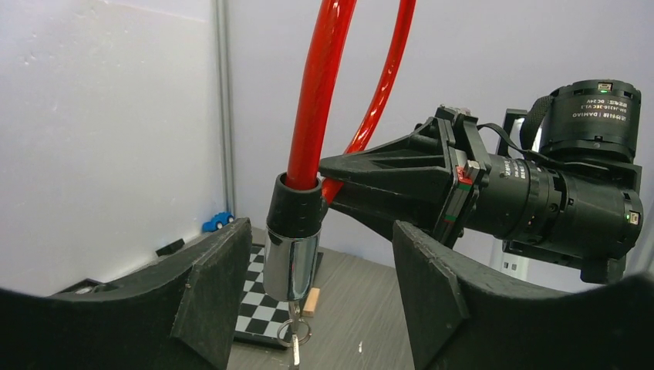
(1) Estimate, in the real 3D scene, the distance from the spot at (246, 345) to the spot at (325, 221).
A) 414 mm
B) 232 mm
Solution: A
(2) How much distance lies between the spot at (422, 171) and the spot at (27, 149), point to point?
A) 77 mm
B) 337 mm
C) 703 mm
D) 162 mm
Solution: C
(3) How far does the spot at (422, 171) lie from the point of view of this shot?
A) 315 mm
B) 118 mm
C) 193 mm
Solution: C
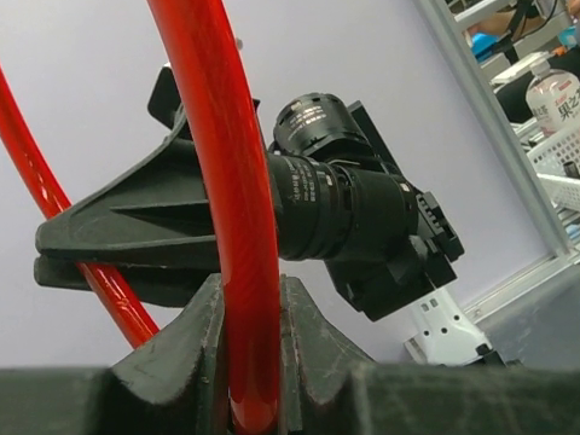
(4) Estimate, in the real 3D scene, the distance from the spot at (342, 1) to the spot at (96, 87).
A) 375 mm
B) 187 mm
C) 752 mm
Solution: A
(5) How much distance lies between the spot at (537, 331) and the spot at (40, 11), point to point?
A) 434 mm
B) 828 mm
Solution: B
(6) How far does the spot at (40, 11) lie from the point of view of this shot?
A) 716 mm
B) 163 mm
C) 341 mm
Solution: A
